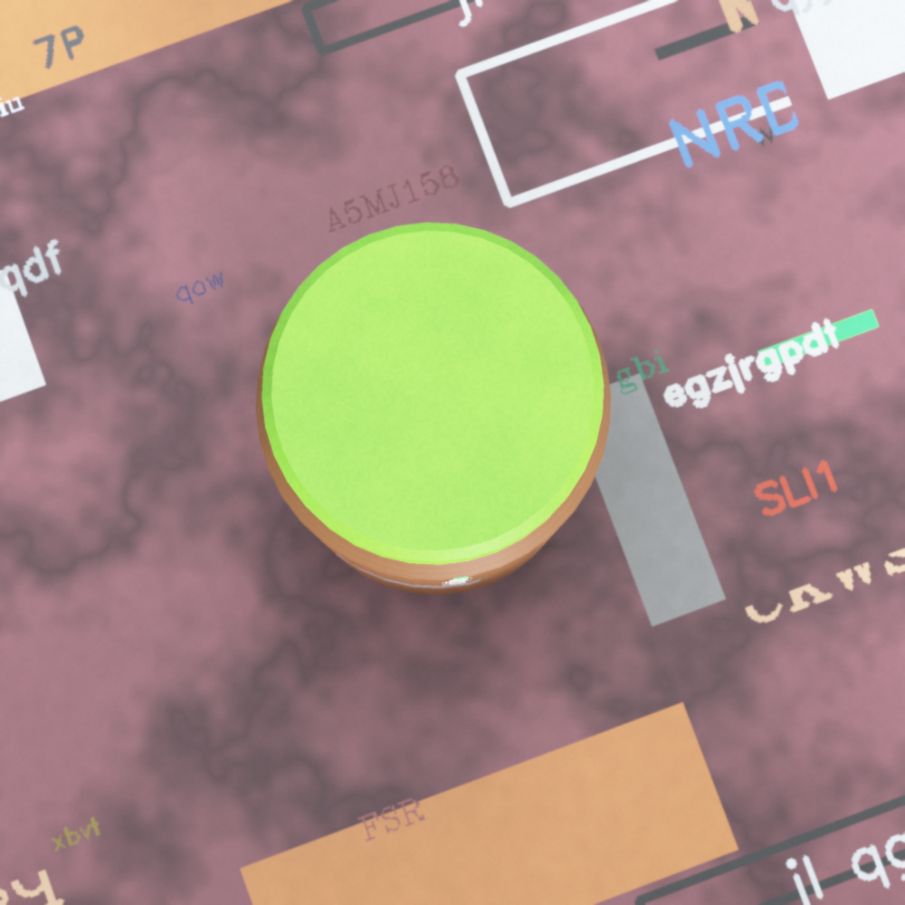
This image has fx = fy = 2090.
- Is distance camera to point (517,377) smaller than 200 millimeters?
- No.
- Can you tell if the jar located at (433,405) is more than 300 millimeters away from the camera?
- Yes.
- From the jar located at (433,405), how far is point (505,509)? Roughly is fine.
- 24 millimeters.
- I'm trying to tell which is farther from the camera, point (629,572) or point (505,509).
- Point (629,572).
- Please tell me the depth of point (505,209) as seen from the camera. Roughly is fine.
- 533 millimeters.
